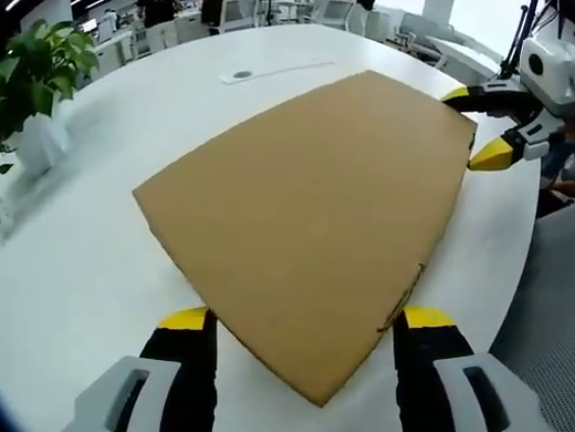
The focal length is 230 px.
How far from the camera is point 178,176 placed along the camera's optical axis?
0.422 feet

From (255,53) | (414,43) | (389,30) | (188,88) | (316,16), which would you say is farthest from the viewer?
(389,30)

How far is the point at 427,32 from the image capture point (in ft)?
8.88

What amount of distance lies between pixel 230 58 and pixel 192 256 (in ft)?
2.02

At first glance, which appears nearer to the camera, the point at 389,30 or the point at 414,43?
the point at 414,43

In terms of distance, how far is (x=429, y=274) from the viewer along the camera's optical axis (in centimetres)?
19.0

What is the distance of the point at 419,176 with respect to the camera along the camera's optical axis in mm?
126

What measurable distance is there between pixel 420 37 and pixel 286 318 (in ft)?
16.25

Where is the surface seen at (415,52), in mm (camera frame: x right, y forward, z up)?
(2096, 2779, 2747)

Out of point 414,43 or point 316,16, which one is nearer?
point 316,16

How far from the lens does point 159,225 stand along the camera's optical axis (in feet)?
0.36

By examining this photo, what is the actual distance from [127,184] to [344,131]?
0.887 ft

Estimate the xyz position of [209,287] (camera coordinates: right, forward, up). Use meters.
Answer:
(-0.034, 0.093, -0.030)

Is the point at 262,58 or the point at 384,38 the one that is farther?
the point at 384,38

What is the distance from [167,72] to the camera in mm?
482

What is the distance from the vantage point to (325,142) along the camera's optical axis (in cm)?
14.2

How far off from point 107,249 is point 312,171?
0.766 feet

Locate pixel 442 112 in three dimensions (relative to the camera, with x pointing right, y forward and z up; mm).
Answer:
(164, 191, 110)

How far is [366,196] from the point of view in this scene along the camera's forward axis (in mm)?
117

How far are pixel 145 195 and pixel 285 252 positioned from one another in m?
0.09

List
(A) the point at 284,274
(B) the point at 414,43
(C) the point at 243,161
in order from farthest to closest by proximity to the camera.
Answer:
(B) the point at 414,43
(C) the point at 243,161
(A) the point at 284,274

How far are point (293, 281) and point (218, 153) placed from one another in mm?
91

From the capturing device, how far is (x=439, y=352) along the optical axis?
0.198 ft
